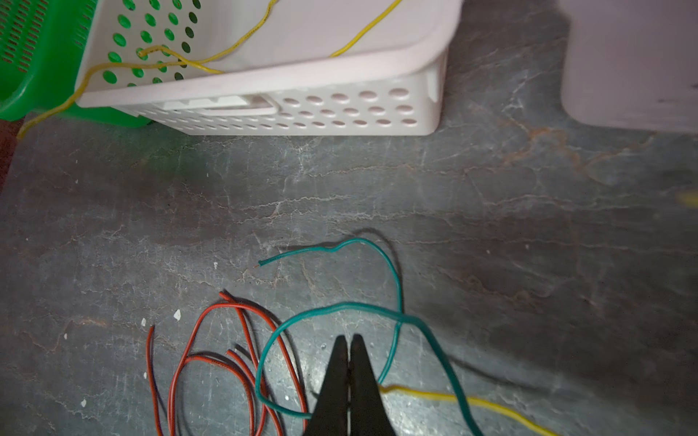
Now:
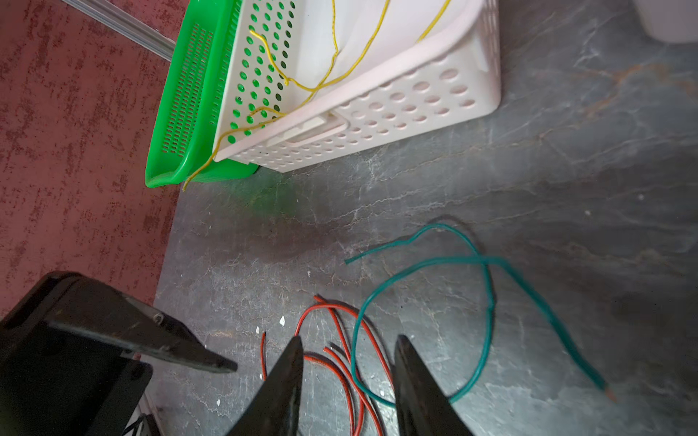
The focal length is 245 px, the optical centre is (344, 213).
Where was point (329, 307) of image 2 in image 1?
[238, 307]
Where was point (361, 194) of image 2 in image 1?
[286, 186]
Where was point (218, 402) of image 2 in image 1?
[83, 403]
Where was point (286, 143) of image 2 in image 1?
[193, 110]
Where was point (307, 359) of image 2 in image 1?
[205, 359]
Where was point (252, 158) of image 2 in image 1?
[143, 112]
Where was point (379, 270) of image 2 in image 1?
[298, 273]
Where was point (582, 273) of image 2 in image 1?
[475, 304]
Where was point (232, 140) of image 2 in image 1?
[112, 78]
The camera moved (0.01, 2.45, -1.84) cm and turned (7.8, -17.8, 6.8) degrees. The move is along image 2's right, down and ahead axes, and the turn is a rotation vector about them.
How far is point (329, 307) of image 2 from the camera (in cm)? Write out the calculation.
In image 1: (238, 307)
Lens distortion: small
Without the rotation = (238, 307) rotated by (-7.8, 17.8, -6.8) degrees = (329, 346)
Disparity in y = 346 − 307 = 39 px
Pixels from centre = 346 − 213 = 133 px
Depth = (focal length × move down − pixels from centre × move ahead) / disparity = (245 × 2.45 − 133 × (-1.84)) / 39 = (600.25 − (-244.72)) / 39 = 844.97 / 39 = 21.7 cm
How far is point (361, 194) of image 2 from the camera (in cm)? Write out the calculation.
In image 1: (286, 186)
Lens distortion: small
Without the rotation = (286, 186) rotated by (-7.8, 17.8, -6.8) degrees = (362, 222)
Disparity in y = 222 − 194 = 28 px
Pixels from centre = 222 − 213 = 9 px
Depth = (focal length × move down − pixels from centre × move ahead) / disparity = (245 × 2.45 − 9 × (-1.84)) / 28 = (600.25 − (-16.56)) / 28 = 616.81 / 28 = 22.0 cm
